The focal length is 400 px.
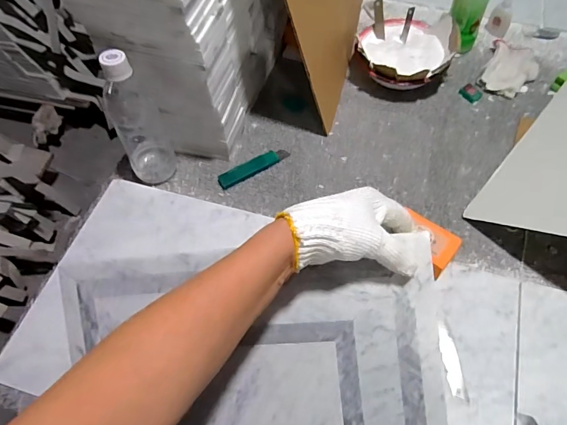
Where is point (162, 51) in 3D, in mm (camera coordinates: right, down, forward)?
(-147, -197, 504)

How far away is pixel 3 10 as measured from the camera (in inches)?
53.79

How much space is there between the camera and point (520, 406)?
0.453 m

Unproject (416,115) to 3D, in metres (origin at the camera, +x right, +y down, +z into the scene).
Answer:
(0.235, -0.171, 0.698)

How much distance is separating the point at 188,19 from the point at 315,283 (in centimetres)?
31.6

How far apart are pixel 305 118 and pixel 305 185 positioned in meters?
0.144

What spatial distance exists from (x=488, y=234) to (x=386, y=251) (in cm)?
30.7

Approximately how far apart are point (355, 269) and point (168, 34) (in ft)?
1.130

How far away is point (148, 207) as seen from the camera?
615 mm

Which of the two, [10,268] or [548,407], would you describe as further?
[10,268]

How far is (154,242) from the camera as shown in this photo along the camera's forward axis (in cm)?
58.3

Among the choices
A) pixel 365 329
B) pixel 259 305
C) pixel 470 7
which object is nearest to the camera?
pixel 259 305

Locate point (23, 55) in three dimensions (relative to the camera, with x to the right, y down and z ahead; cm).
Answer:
(-93.8, -56.8, 152.7)

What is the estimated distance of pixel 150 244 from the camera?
581 millimetres

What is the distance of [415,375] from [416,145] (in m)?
0.400

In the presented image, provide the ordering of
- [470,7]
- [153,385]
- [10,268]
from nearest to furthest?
[153,385]
[470,7]
[10,268]

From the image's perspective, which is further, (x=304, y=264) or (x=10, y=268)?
(x=10, y=268)

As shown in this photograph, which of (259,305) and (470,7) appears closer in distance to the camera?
(259,305)

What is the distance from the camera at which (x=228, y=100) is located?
60.0 centimetres

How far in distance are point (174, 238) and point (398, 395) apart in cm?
36.5

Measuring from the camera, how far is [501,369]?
0.475 meters

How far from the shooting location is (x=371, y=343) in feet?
1.291

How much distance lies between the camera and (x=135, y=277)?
45.0 centimetres
